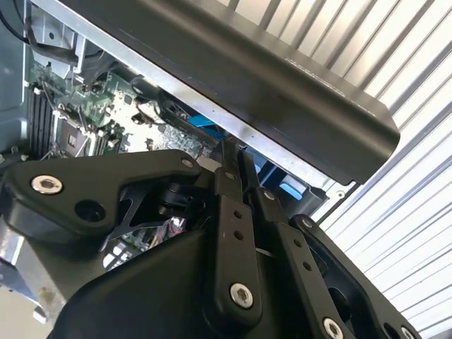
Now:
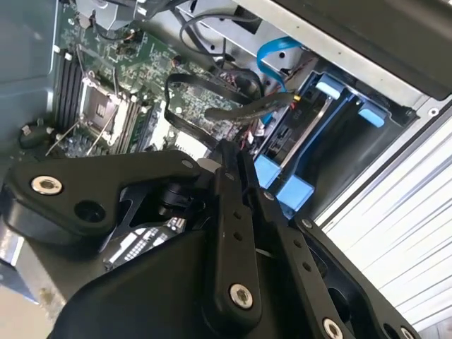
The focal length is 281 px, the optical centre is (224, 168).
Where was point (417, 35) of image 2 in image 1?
[319, 128]
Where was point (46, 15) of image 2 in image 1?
[14, 51]
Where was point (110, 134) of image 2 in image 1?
hidden
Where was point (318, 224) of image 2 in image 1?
hidden
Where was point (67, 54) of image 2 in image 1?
[36, 88]
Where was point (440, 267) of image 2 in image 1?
[398, 297]
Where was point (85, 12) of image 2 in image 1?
[43, 61]
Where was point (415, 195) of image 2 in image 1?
[371, 230]
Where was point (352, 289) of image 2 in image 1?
on the gripper
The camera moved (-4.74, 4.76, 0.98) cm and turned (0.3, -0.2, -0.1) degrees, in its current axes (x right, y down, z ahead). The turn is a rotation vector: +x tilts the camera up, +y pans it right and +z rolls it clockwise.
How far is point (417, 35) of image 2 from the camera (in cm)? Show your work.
In image 1: (319, 128)
Lens distortion: small
Without the rotation = (319, 128) rotated by (-0.3, 0.2, 0.1) degrees = (320, 130)
Parallax in x = 320 - 417 = -97 px
Pixels from centre = 320 - 224 = 96 px
Depth = (focal length * move right - pixels from centre * move ahead) / parallax = (281 * (-4.74) - 96 * 0.98) / (-97) = (-1331.94 - 94.08) / (-97) = -1426.02 / (-97) = 14.7 cm
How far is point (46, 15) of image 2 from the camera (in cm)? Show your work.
In image 1: (14, 51)
Lens distortion: small
Without the rotation = (14, 51) rotated by (-0.3, 0.2, 0.1) degrees = (16, 53)
Parallax in y = 53 - 15 = 38 px
Pixels from centre = 53 - 168 = -115 px
Depth = (focal length * move down - pixels from centre * move ahead) / parallax = (281 * 4.76 - (-115) * 0.98) / 38 = (1337.56 - (-112.7)) / 38 = 1450.26 / 38 = 38.2 cm
